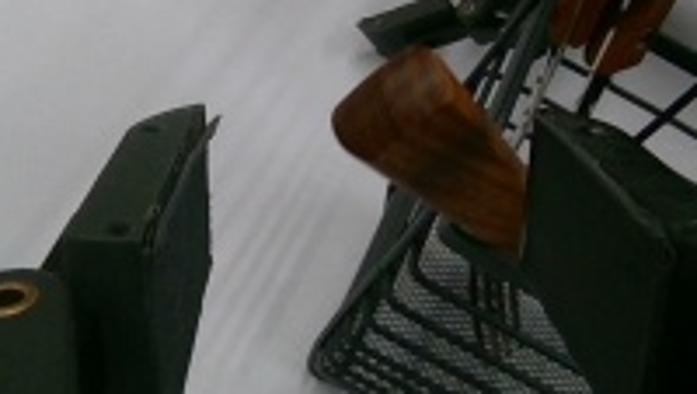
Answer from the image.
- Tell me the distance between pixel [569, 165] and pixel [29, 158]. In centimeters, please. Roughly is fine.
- 21 cm
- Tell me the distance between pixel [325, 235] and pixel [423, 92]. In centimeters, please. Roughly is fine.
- 16 cm
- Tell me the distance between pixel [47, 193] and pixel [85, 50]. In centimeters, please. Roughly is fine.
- 6 cm
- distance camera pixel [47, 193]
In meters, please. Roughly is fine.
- 0.25 m
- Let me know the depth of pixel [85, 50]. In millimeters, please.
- 280 mm
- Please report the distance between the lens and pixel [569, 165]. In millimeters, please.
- 93 mm
